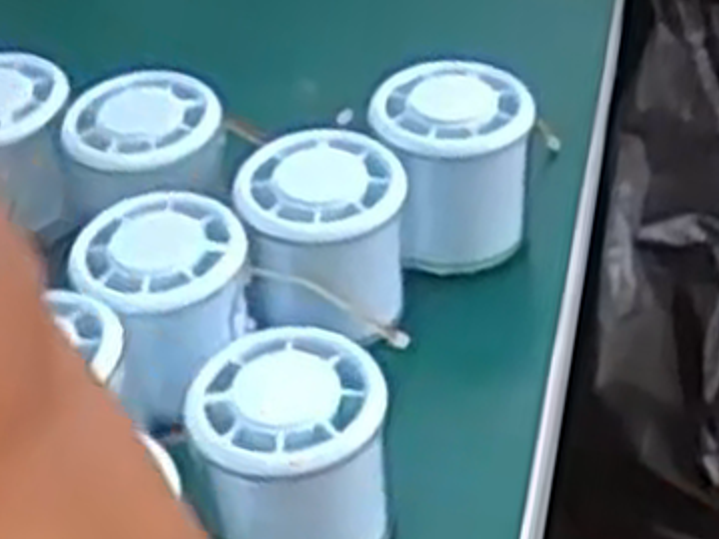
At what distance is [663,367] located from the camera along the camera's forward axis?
2.281 feet

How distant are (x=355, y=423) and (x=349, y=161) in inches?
4.67

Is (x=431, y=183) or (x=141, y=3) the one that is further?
(x=141, y=3)

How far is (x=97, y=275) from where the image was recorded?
1.623 ft

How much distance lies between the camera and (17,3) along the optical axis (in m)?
0.786

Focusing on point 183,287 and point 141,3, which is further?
point 141,3

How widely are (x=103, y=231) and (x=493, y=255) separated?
14.1cm

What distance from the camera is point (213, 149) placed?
572 mm

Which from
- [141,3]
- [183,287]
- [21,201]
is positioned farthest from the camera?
[141,3]

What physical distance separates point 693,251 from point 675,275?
0.52 inches

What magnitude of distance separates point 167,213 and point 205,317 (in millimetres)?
41

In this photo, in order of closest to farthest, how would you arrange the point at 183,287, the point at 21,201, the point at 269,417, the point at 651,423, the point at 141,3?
the point at 269,417
the point at 183,287
the point at 21,201
the point at 651,423
the point at 141,3

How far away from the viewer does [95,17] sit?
0.797 m

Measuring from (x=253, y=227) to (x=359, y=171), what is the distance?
0.137ft

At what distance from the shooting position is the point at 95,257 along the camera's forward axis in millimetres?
503

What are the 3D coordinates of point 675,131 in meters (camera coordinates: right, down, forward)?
(0.139, -0.061, 0.694)

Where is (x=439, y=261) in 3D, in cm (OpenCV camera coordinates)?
(2.8, -0.3, 55.9)

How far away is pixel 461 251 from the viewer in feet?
1.829

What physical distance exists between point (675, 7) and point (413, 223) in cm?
21.7

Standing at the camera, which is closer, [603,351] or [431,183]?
[431,183]

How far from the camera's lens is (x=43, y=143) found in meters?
0.568

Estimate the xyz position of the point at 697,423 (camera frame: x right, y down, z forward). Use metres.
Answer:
(0.148, 0.067, 0.692)

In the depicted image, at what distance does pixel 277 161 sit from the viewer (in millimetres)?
529
